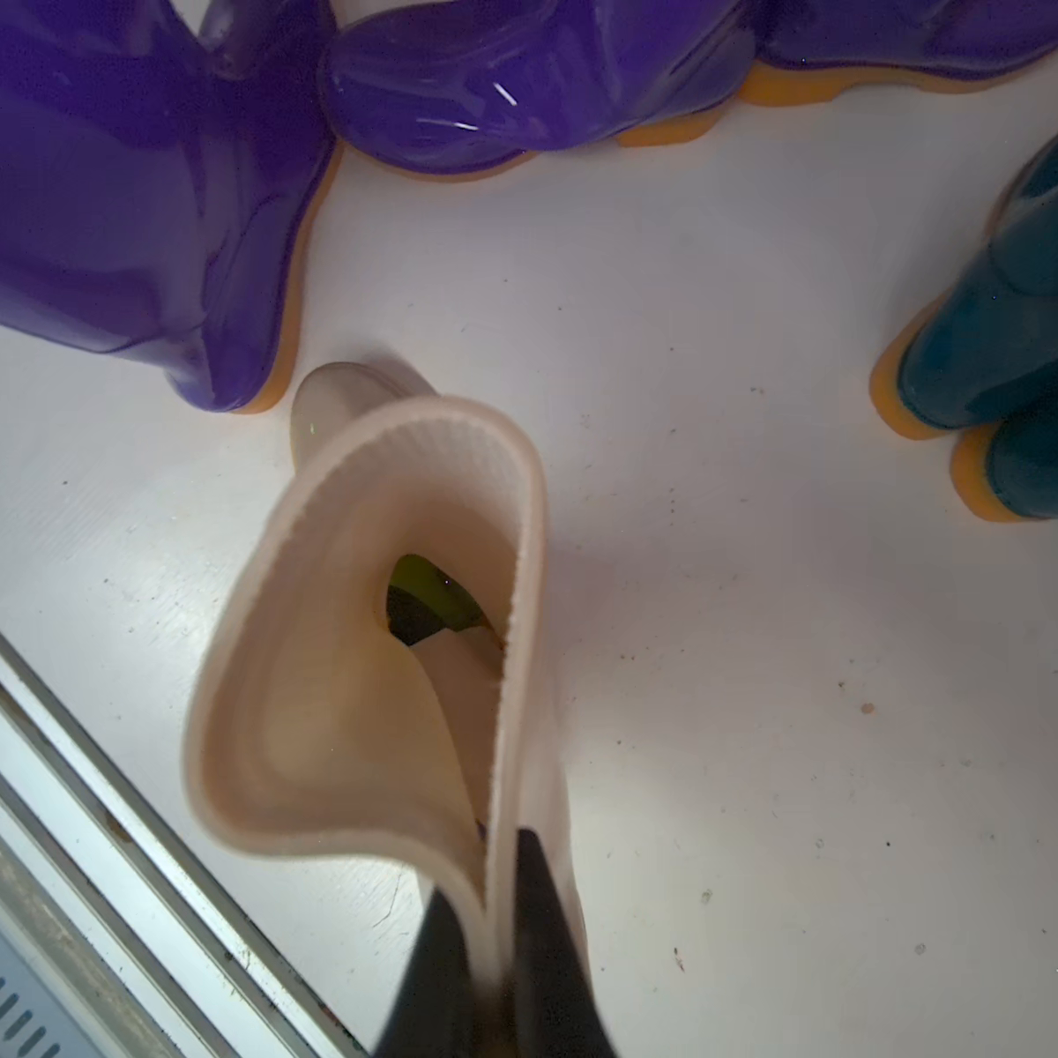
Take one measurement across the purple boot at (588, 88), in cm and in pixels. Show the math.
True size ~ 23.0 cm
Edges: (321, 88), (738, 88)
Apparent size = 738 - 321 = 417 px
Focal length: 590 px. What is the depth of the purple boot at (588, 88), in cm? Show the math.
Distance = focal length * true size / apparent size = 590 * 23.0 / 417 = 32.5 cm
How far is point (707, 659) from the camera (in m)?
0.347
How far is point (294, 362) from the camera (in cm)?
34.9
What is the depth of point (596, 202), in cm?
36.5
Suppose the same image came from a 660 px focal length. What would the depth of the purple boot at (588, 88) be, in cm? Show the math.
Distance = focal length * true size / apparent size = 660 * 23.0 / 417 = 36.4 cm
